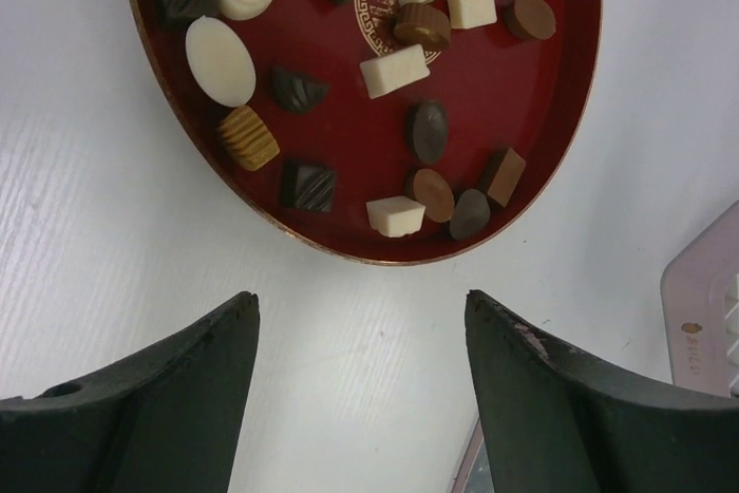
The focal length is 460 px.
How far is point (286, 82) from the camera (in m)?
0.22
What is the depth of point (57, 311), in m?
0.21
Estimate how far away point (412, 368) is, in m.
0.32
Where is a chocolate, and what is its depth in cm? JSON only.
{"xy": [301, 91], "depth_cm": 22.1}
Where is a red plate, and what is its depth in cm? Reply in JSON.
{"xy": [509, 86], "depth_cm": 31.7}
